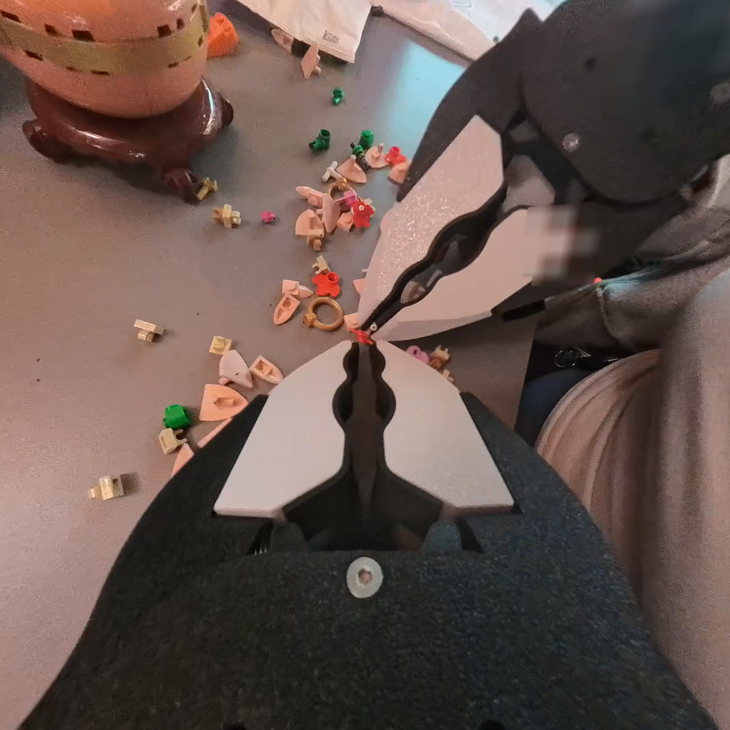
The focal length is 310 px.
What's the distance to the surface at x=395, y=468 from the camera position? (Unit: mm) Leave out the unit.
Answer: 72
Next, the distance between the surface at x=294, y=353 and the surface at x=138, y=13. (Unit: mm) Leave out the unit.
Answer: 128
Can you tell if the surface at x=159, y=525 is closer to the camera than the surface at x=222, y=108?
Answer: Yep.
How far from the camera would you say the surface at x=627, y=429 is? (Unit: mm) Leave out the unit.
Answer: 183
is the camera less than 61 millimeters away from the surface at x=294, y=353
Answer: Nope.
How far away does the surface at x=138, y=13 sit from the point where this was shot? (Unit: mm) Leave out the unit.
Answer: 103
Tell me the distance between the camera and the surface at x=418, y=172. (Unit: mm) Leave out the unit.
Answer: 122
